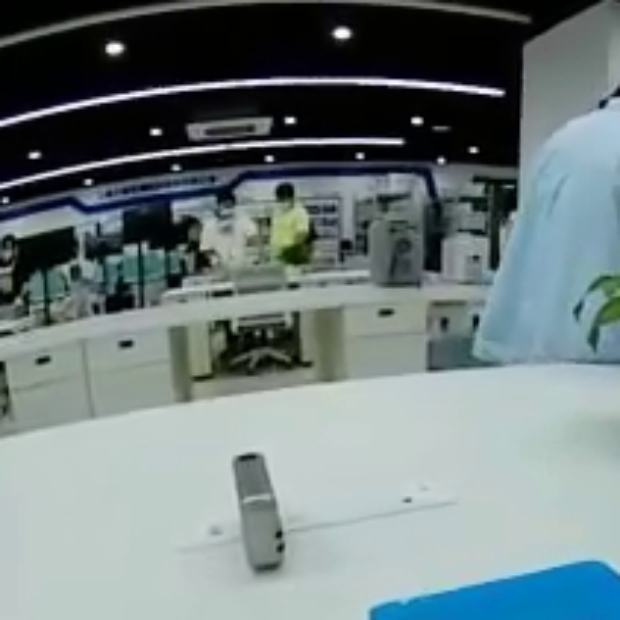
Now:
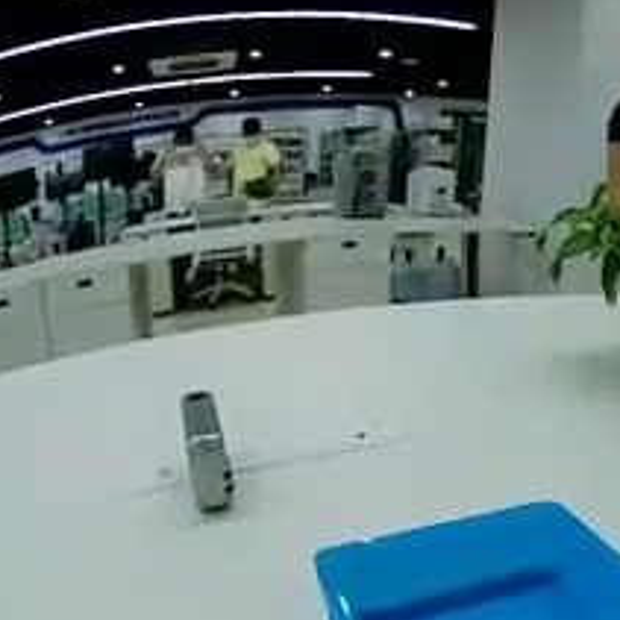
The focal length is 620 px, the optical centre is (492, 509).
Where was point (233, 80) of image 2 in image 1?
[268, 146]
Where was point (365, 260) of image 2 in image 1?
[402, 328]
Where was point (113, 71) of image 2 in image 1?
[150, 134]
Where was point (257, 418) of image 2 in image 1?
[305, 480]
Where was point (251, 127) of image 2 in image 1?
[285, 193]
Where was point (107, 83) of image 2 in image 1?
[145, 145]
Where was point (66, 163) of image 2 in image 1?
[104, 224]
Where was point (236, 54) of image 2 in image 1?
[271, 120]
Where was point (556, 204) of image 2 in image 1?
[591, 272]
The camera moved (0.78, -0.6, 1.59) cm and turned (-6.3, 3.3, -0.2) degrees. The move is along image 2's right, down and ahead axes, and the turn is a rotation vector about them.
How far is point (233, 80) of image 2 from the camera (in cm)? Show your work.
Same point in image 1: (268, 146)
Lens distortion: too large to triangulate
Depth: about 419.5 cm
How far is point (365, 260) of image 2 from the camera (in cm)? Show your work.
Same point in image 1: (402, 328)
Lens distortion: too large to triangulate
Depth: about 255.0 cm
